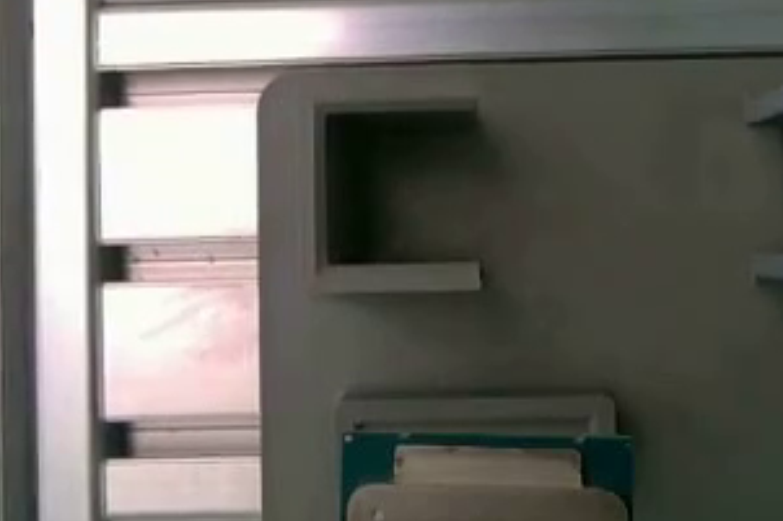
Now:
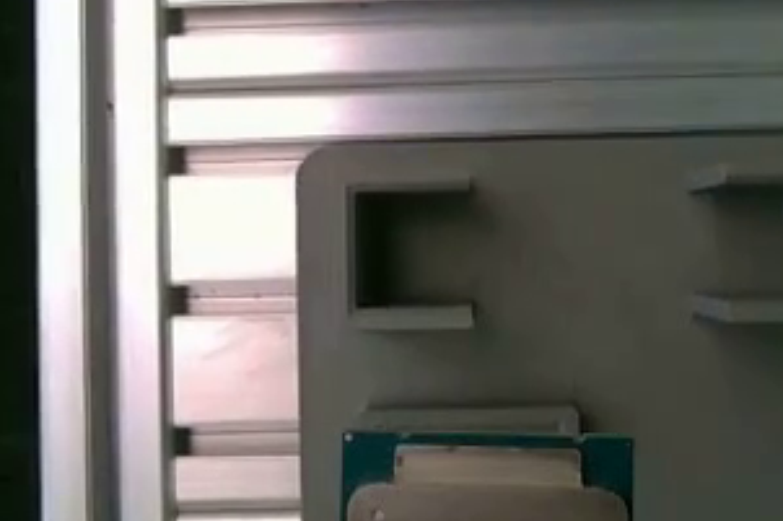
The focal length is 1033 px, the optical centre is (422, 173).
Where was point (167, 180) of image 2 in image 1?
[98, 114]
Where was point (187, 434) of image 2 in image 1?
[124, 430]
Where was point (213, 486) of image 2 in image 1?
[155, 495]
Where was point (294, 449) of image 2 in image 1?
[254, 449]
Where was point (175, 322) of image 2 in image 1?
[107, 291]
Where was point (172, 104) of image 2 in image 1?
[105, 21]
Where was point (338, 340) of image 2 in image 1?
[308, 311]
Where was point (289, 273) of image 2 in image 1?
[249, 230]
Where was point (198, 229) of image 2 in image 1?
[137, 175]
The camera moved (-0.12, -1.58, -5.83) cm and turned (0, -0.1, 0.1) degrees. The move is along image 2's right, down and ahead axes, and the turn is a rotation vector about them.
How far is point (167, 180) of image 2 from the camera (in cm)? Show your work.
In image 1: (98, 114)
Lens distortion: small
Without the rotation = (98, 114) rotated by (0, 0.1, -0.1) degrees = (100, 115)
Shift in x = 100 − 167 = -67 px
Pixels from centre = 100 − 422 = -322 px
Depth = (focal length × move right − pixels from centre × move ahead) / shift = (1033 × (-0.12) − (-322) × (-5.83)) / (-67) = (-123.96 − 1877.26) / (-67) = -2001.22 / (-67) = 29.9 cm
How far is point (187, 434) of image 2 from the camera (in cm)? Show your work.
In image 1: (124, 430)
Lens distortion: small
Without the rotation = (124, 430) rotated by (0, 0.1, -0.1) degrees = (126, 430)
Shift in x = 126 − 187 = -61 px
Pixels from centre = 126 − 422 = -296 px
Depth = (focal length × move right − pixels from centre × move ahead) / shift = (1033 × (-0.12) − (-296) × (-5.83)) / (-61) = (-123.96 − 1725.68) / (-61) = -1849.64 / (-61) = 30.3 cm
